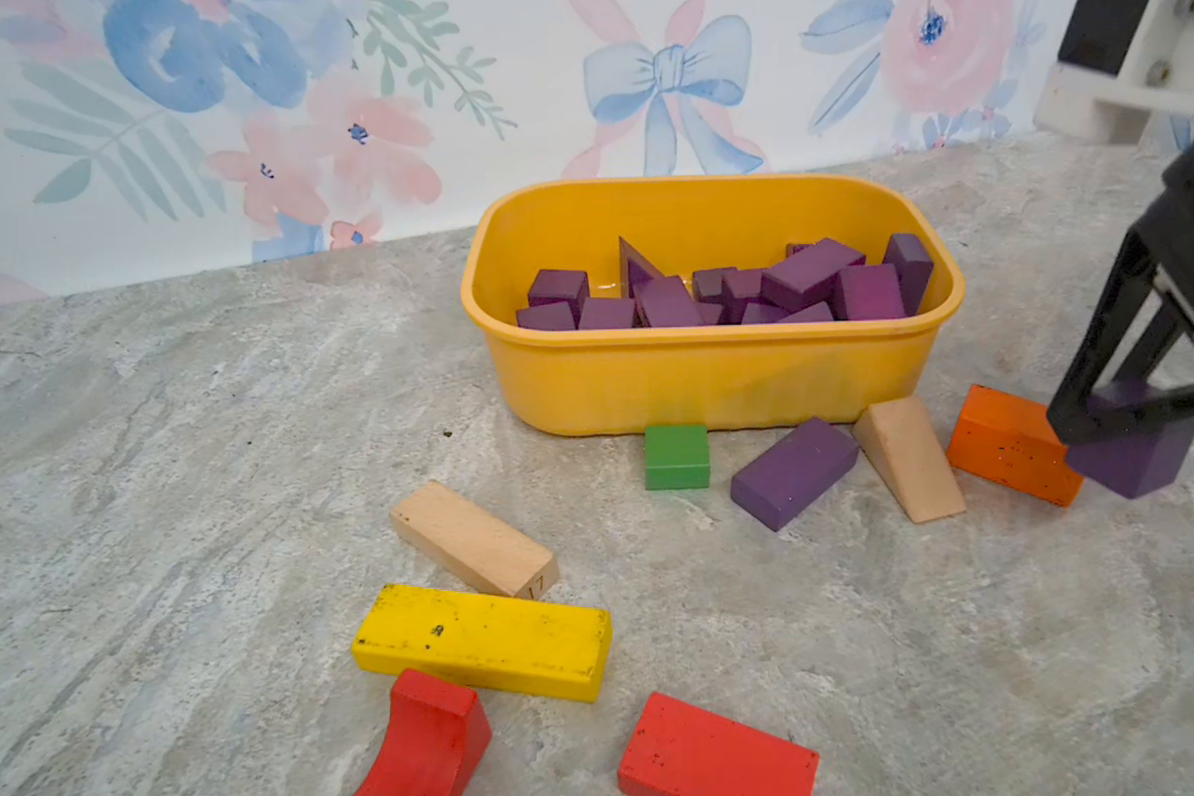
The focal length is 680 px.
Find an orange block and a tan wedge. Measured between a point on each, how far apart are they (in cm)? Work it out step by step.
Orange block: pixel (1008, 444), depth ≈ 31.2 cm
Tan wedge: pixel (908, 461), depth ≈ 31.7 cm
Offset across the image ≈ 4.6 cm
Depth offset = 31.7 − 31.2 = 0.5 cm
Straight-line distance = √(offset across the image² + depth offset²) = √(4.6² + 0.5²) = 4.6 cm
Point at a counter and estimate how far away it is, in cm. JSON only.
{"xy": [53, 512], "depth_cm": 30.9}
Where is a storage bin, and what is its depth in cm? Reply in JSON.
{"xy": [714, 375], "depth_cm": 31.6}
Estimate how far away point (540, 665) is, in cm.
24.2
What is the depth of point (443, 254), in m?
0.478
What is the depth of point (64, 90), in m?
0.409
